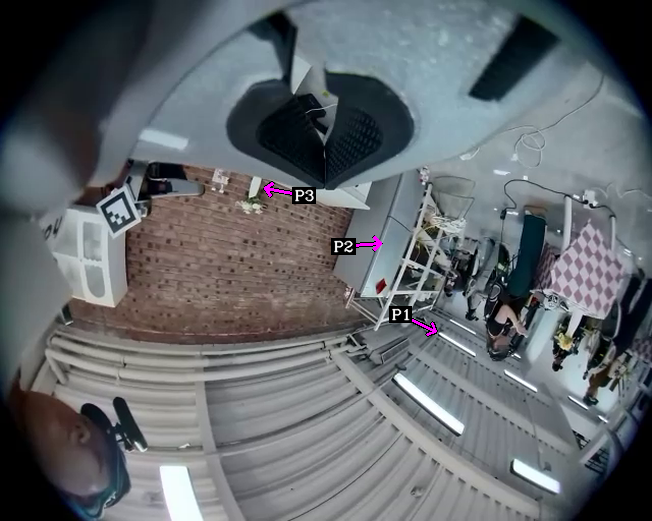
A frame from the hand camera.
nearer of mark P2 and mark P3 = Mark P3.
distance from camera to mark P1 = 13.7 ft.
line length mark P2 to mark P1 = 15.5 ft.
